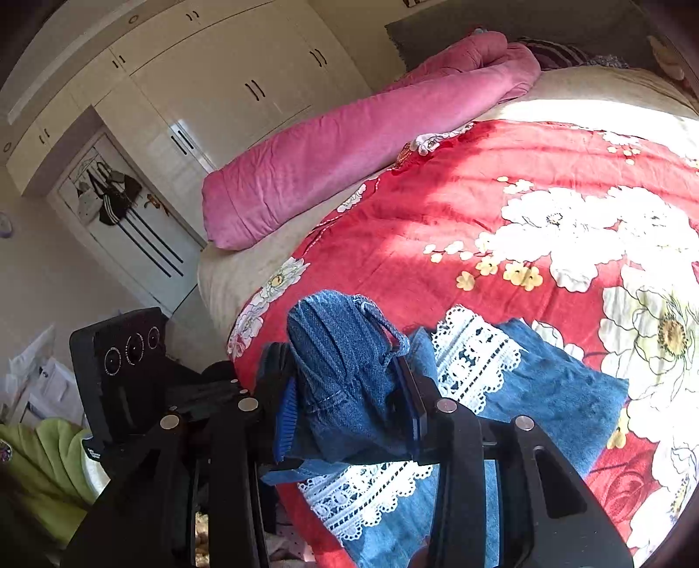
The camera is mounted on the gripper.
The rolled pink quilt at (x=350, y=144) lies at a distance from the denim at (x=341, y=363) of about 627 millimeters.
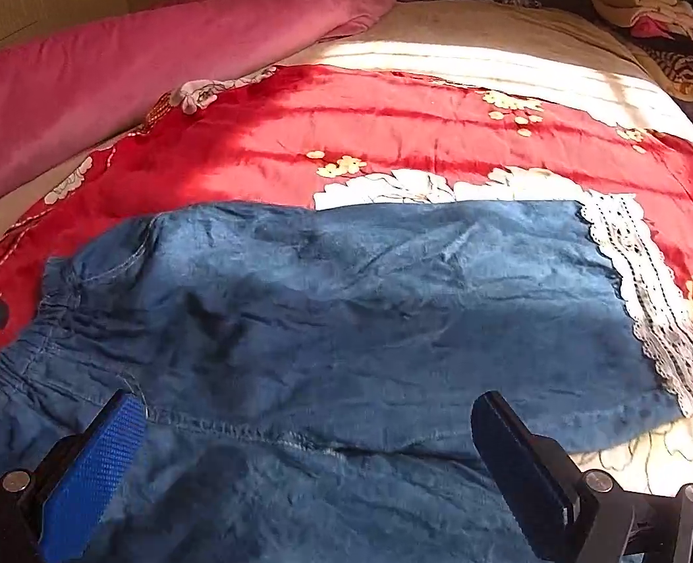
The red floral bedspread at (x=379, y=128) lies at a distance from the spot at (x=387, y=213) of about 176 millimeters.
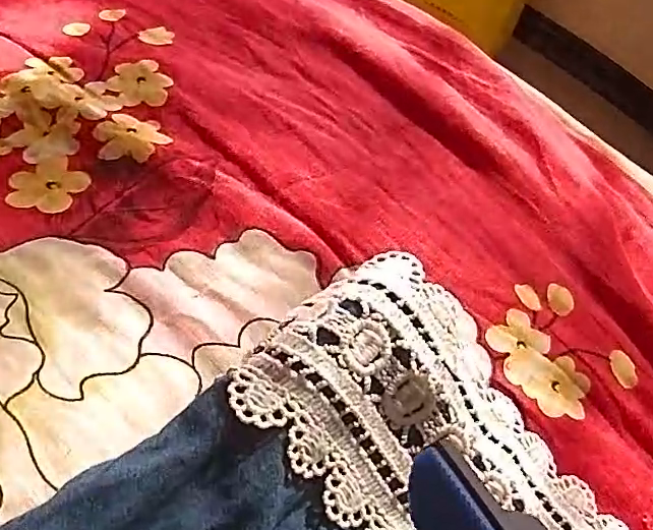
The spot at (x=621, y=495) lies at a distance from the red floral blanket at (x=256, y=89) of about 217 millimeters.
